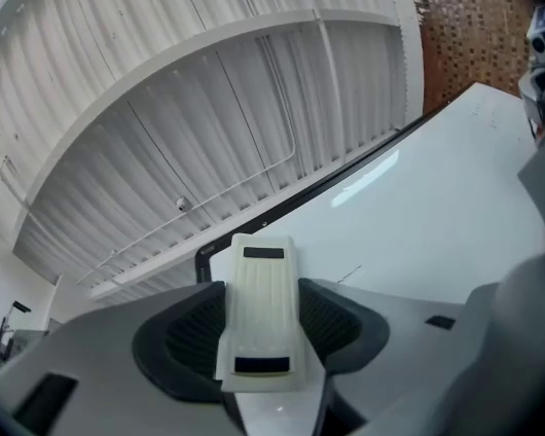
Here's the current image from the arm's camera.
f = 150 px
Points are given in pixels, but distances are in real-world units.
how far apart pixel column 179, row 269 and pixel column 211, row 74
2.29 m
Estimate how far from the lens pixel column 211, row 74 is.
0.81 m
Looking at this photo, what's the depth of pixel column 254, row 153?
1.36 m
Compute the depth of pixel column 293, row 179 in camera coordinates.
1.73 m
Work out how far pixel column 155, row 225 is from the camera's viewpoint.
1.40 m
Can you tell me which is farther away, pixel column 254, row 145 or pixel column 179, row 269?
Pixel column 179, row 269
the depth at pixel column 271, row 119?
1.22 m
